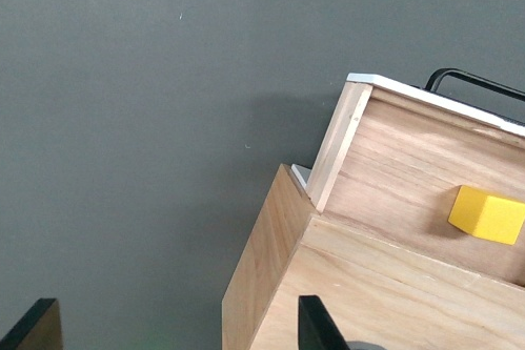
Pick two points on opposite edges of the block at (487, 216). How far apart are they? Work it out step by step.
Physical size ≈ 5.1 cm
Edges: (481, 237), (494, 194)
Size in pixels = √((494 − 481)² + (237 − 194)²) = 45 px
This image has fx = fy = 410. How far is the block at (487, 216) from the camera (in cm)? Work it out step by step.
Distance from the camera = focal length × physical size / size in pixels = 410 × 5.1 / 45 = 46.5 cm
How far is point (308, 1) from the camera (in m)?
0.55
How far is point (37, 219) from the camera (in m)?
0.65
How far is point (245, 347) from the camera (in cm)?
46.5
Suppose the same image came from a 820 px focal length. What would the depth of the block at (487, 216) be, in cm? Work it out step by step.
Distance from the camera = focal length × physical size / size in pixels = 820 × 5.1 / 45 = 92.9 cm
